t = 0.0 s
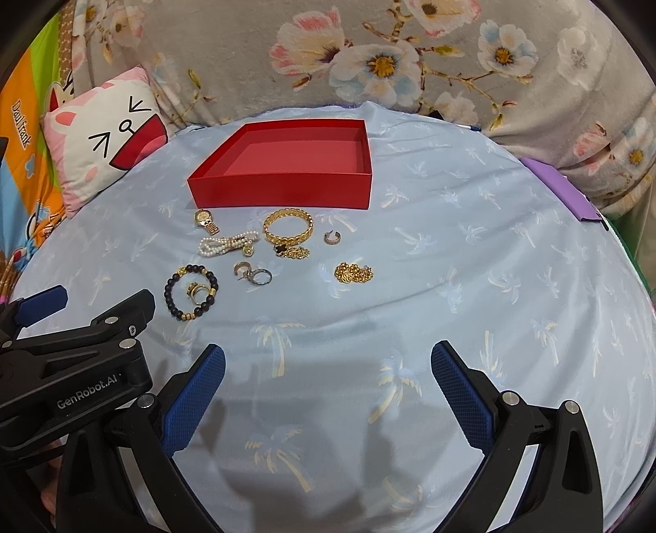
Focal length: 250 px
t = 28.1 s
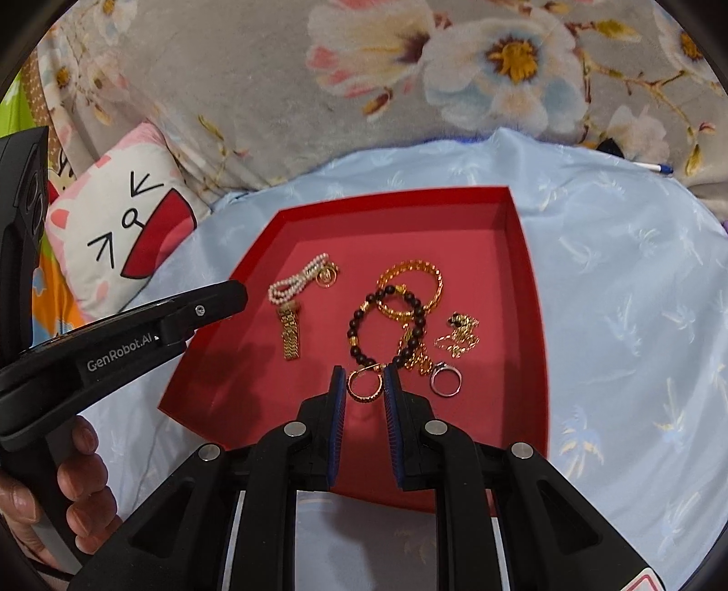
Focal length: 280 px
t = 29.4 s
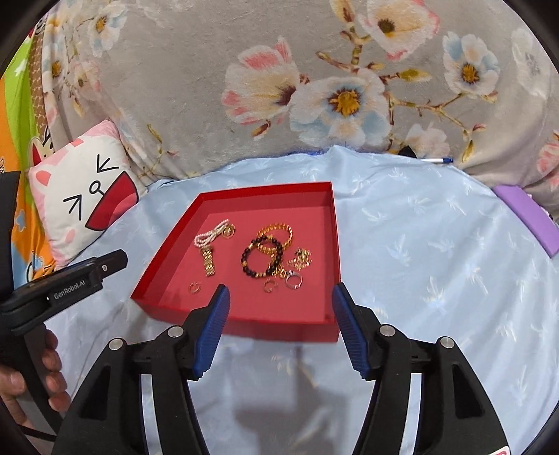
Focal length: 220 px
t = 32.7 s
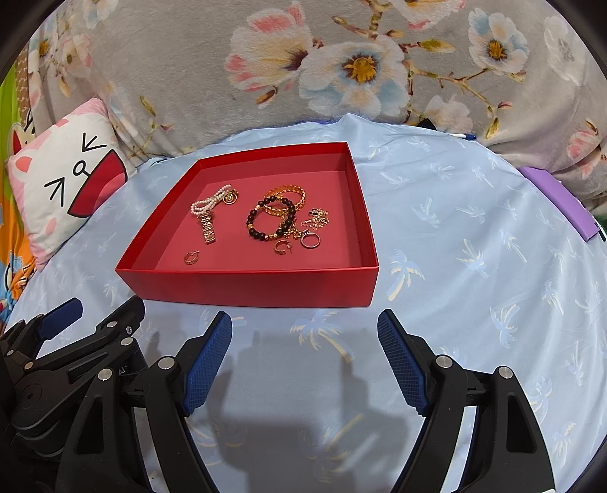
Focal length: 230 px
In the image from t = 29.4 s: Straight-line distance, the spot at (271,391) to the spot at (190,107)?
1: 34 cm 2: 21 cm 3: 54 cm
3

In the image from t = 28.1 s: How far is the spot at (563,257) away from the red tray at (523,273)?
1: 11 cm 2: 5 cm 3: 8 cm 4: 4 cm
3

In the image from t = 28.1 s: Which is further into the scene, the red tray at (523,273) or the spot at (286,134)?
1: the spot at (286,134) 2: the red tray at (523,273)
1

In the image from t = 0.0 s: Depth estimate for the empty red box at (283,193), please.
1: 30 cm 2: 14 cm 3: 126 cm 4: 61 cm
1

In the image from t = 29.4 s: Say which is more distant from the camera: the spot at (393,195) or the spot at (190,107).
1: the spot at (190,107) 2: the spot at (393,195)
1

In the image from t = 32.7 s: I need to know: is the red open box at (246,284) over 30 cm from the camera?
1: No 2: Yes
1

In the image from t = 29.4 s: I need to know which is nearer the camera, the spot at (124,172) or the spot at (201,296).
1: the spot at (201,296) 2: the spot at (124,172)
1

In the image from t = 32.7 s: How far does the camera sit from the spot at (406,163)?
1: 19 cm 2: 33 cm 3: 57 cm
2

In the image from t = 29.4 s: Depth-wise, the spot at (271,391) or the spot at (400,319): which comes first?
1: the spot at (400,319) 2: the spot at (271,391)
2

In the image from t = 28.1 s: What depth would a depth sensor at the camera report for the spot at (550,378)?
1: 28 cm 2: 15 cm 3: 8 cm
2

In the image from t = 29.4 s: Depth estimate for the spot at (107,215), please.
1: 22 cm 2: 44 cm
2

